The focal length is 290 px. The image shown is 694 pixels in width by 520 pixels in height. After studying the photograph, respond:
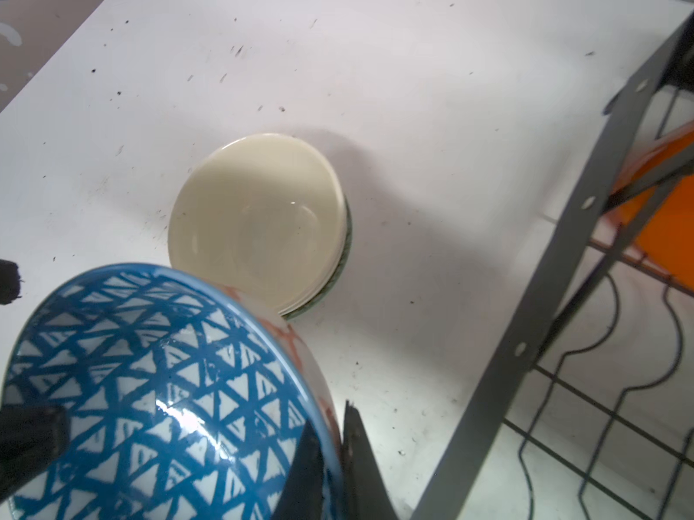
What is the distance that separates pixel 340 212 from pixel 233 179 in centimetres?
9.0

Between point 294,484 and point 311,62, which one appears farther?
point 311,62

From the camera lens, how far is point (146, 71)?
0.327 m

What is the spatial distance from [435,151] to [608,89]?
0.159 metres

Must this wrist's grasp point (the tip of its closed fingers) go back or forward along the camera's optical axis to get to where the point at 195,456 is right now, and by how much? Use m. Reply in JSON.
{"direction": "forward", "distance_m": 0.029}

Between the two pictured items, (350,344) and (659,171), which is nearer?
(659,171)

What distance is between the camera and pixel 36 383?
9.4 cm

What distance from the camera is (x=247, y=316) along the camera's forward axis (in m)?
0.071

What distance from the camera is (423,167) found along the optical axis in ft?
0.857

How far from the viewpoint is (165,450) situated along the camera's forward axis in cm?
12.2

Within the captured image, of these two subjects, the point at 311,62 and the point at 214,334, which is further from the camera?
the point at 311,62

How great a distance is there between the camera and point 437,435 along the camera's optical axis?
0.670ft

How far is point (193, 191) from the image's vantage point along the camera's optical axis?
0.191 m

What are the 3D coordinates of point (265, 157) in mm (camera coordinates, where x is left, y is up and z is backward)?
(57, 67, -200)

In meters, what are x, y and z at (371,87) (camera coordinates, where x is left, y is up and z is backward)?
(-0.024, 0.161, -0.291)

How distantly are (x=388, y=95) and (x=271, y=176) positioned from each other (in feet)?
0.503

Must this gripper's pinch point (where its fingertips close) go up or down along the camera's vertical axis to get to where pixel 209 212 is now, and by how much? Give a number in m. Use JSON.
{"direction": "up", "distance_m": 0.081}

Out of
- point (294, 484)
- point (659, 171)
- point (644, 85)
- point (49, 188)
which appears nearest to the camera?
point (294, 484)

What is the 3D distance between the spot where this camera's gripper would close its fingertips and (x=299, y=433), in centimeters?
2.7

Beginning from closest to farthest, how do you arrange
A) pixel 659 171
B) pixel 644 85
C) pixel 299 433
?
pixel 299 433 → pixel 659 171 → pixel 644 85

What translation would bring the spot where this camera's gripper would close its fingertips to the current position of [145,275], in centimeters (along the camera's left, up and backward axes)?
(5.1, 4.5, 1.6)

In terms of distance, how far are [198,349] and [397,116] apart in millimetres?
252

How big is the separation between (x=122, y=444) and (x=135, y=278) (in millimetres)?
79

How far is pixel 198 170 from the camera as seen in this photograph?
18.8 centimetres

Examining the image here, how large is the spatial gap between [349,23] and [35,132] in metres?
0.375

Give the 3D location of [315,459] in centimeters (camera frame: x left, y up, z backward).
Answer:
(0.8, -4.5, -7.1)

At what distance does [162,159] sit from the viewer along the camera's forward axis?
290mm
